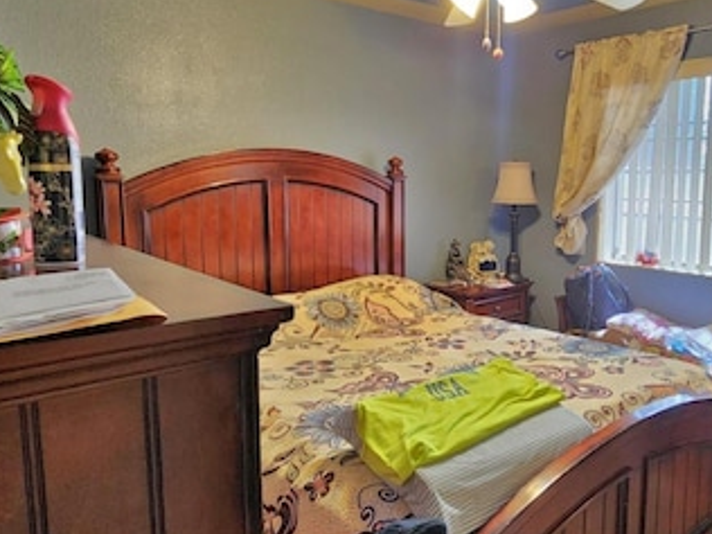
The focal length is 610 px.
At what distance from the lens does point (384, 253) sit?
3.68 meters

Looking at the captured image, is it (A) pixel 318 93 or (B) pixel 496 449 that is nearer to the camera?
(B) pixel 496 449

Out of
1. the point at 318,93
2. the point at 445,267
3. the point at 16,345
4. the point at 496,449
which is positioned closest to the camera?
the point at 16,345

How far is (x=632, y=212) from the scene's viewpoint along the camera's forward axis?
3548mm

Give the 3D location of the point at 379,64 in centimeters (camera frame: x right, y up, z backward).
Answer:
(16, 119, -357)

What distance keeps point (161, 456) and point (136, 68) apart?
2.66 metres

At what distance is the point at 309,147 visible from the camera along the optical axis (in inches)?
134

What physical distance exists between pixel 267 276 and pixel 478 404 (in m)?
1.85

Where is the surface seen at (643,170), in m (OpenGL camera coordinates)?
(1.75, 0.59, -3.46)

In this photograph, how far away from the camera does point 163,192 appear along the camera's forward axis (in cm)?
300

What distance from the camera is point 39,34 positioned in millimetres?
2705

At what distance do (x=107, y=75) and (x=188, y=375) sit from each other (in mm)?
2595

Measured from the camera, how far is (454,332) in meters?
2.91

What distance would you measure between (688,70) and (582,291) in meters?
1.38

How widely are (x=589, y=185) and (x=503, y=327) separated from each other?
3.95 ft

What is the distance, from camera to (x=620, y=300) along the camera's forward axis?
3.50 metres

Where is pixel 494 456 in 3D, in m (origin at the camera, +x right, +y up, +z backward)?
(0.34, -0.46, -1.46)

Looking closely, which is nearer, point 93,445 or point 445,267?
point 93,445

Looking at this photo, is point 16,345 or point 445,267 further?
point 445,267

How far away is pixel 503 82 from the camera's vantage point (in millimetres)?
4062

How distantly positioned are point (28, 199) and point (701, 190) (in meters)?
3.27

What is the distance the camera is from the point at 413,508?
1.35 meters

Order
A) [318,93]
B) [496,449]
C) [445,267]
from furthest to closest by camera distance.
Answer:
1. [445,267]
2. [318,93]
3. [496,449]
